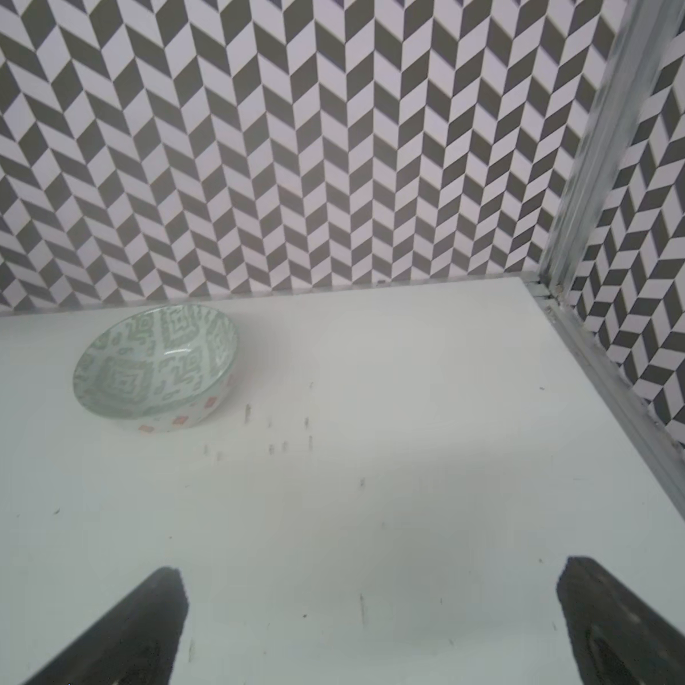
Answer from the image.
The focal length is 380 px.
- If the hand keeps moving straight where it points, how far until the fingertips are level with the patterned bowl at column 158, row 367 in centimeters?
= 23.9
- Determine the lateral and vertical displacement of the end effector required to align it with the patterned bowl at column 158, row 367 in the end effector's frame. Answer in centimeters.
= left by 16.1 and down by 8.0
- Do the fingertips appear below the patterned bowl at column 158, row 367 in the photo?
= yes
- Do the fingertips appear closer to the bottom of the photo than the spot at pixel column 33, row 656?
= no
